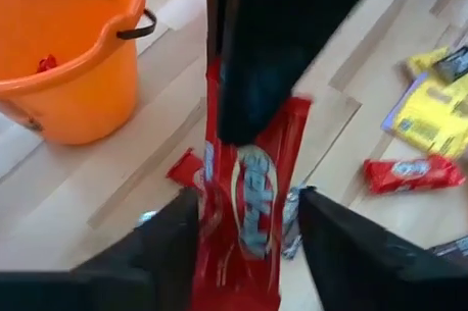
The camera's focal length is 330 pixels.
Q: Would a small pan to the right move the red candy bar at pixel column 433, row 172 closer to the edge of the picture?
Options: no | yes
A: no
Q: If this photo were rotated 180 degrees, which side would the red candy bar be on, right or left?
Options: left | right
A: left
